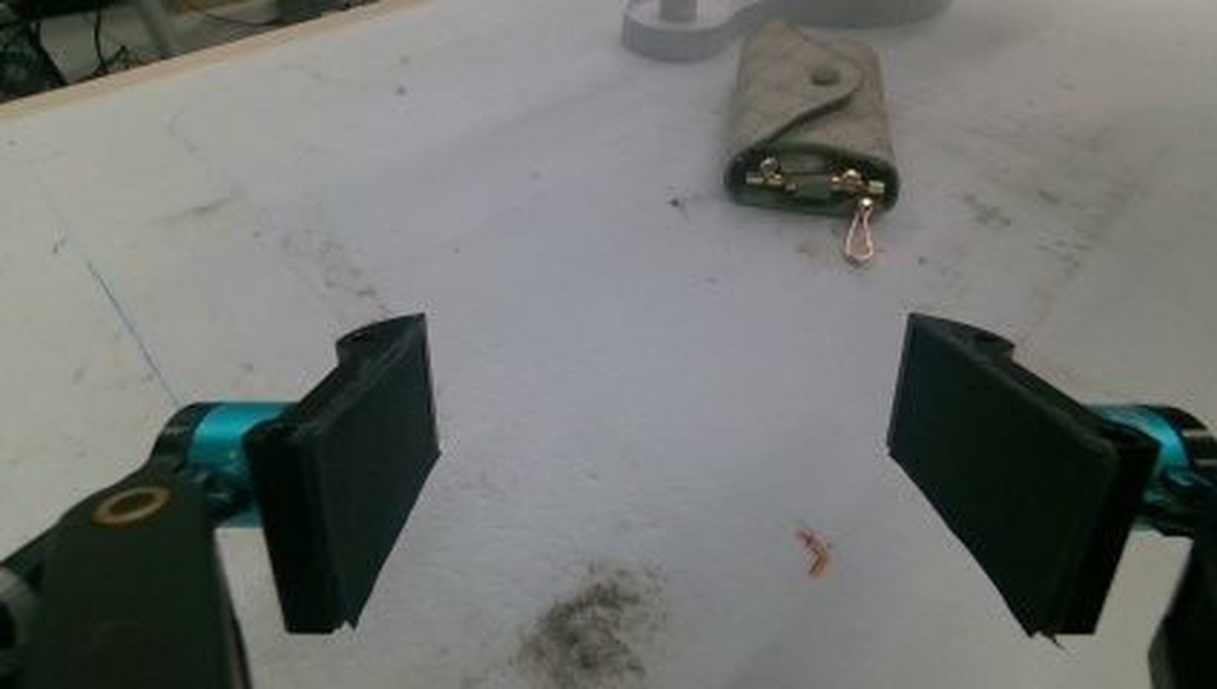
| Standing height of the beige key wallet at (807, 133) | 3.4 centimeters |
